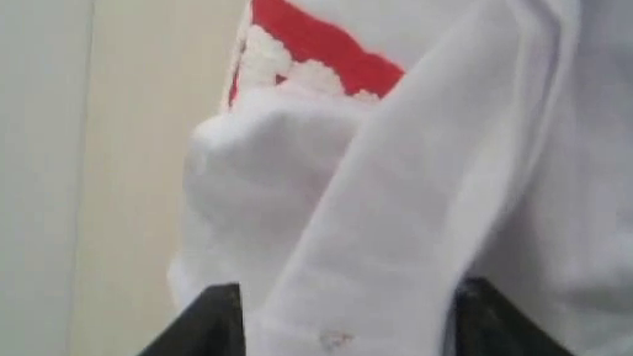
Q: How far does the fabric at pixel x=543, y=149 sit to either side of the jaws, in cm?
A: right: 4.2
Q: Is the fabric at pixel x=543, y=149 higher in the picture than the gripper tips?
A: yes
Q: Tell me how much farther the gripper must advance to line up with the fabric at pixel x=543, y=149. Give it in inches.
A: 0.8
